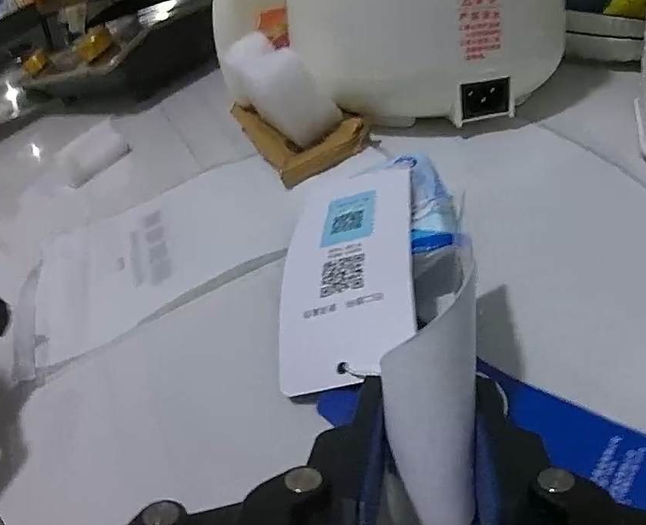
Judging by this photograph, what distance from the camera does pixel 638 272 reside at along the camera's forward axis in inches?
6.01

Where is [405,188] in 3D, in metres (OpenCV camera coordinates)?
(0.031, -0.028, 0.176)

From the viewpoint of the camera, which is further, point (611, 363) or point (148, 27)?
point (148, 27)

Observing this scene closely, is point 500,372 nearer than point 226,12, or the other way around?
point 500,372

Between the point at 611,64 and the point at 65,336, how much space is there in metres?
0.438

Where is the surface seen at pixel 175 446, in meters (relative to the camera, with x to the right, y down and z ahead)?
(-0.052, 0.061, 0.146)

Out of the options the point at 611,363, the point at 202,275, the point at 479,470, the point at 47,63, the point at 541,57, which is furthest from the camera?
the point at 47,63

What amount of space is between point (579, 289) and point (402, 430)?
0.099 meters

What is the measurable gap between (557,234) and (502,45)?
0.366 ft

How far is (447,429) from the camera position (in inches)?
3.78

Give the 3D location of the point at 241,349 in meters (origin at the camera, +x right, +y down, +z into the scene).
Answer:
(-0.031, 0.032, 0.172)

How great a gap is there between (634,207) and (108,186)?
0.334 meters

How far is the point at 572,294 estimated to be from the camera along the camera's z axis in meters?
0.154

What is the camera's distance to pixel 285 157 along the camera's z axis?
10.25 inches

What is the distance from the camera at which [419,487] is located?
0.323 feet

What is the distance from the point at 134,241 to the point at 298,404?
152 millimetres

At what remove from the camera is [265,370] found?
0.532 ft

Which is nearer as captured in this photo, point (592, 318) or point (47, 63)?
point (592, 318)

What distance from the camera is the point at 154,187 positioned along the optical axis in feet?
0.964

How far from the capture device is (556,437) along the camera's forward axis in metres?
0.115

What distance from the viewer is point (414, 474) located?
98 millimetres

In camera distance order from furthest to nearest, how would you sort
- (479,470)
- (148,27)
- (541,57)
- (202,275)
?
(148,27) → (541,57) → (202,275) → (479,470)

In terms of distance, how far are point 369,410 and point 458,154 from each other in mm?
179
